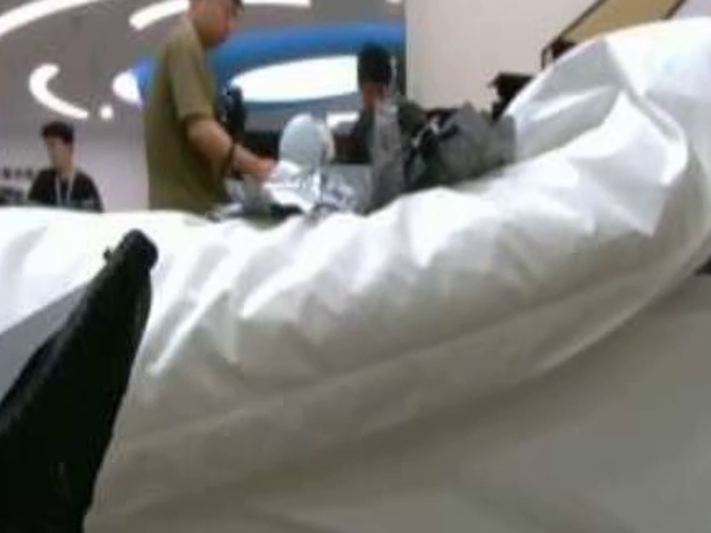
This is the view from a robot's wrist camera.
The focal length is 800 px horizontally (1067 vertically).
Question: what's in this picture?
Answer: a blurry indoor view with a big crumpled white sheet-like material up close, a dark gripper-like part at the lower left, and a few people behind it, one in an olive shirt handling some silvery and grey items.

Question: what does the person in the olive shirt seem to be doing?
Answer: handling some silvery items, exact task unclear

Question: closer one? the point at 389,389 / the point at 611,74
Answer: the point at 389,389

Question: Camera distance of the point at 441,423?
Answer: 581 mm

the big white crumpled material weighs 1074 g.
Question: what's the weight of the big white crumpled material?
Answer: 1074 g

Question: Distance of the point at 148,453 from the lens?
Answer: 515 mm

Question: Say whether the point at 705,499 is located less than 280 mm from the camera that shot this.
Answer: no

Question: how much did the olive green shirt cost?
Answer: can't tell from the photo

